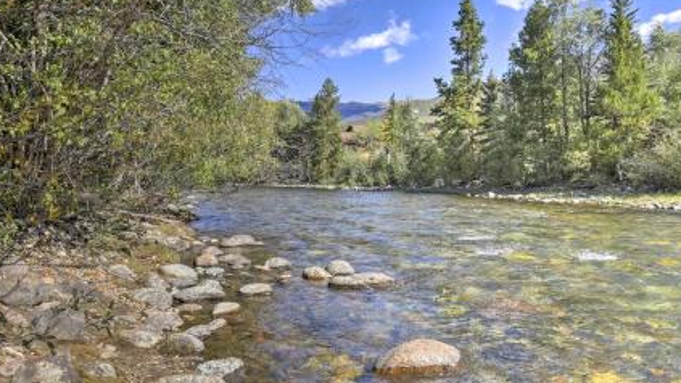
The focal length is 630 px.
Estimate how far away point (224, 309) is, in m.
8.781
